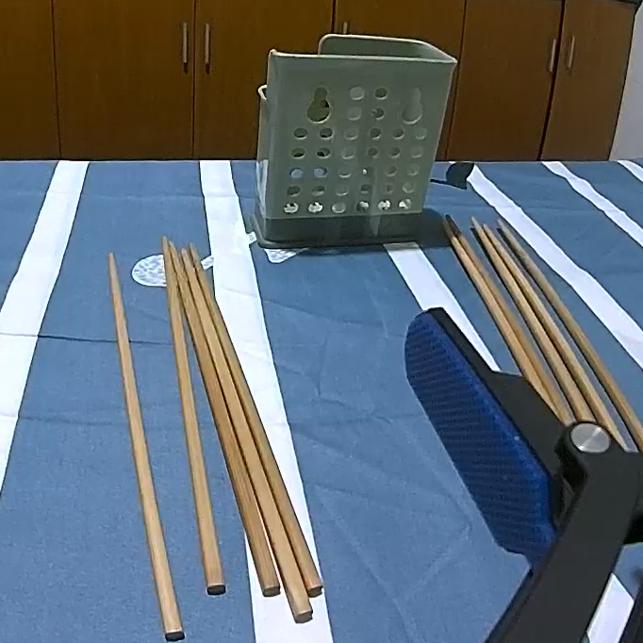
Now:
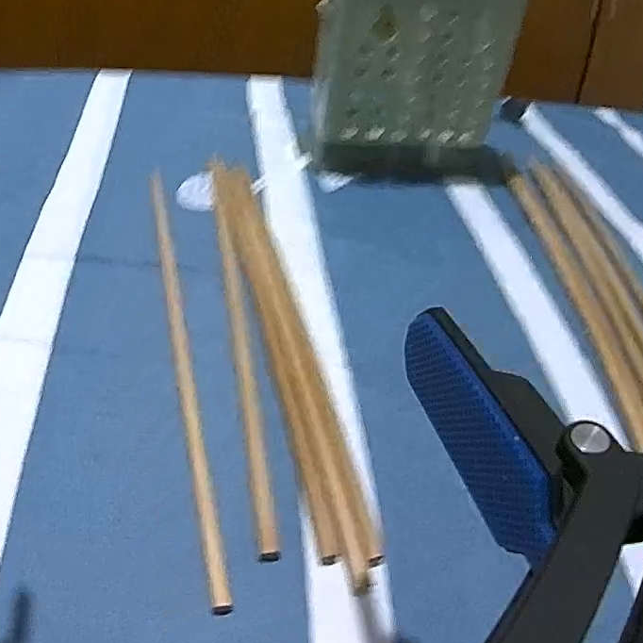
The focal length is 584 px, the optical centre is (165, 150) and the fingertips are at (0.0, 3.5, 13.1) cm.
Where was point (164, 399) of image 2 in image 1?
[120, 459]
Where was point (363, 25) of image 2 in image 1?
[298, 109]
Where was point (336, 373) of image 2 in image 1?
[276, 431]
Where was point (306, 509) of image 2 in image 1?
[250, 549]
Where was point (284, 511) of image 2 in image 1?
[229, 551]
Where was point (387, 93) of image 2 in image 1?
[325, 171]
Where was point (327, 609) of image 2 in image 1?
[271, 635]
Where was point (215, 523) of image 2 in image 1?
[166, 563]
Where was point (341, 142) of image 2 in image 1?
[284, 220]
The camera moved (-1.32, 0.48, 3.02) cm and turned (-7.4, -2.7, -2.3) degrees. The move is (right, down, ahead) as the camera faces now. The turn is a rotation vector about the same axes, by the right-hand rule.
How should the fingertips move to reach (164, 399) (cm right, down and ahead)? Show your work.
Same point in image 1: (120, 459)
Lens distortion: too large to triangulate
Depth ≈ 21.9 cm
Right of the camera ≈ 0.0 cm
Down from the camera ≈ 10.0 cm
From the fingertips = (right, down, depth) - fingertips = (0.0, 10.0, 21.9) - (0.0, 3.5, 13.1) = (0.0, 6.5, 8.8) cm
If I closed now, would that point be between the fingertips? no
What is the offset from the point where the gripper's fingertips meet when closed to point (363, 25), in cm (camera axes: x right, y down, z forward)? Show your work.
Same point in image 1: (298, 109)
Lens distortion: too large to triangulate
Depth ≈ 32.4 cm
Right of the camera ≈ 11.7 cm
Down from the camera ≈ -7.4 cm
From the fingertips = (right, down, depth) - fingertips = (11.7, -7.4, 32.4) - (0.0, 3.5, 13.1) = (11.7, -10.9, 19.3) cm
If I closed now, would that point be between the fingertips? no
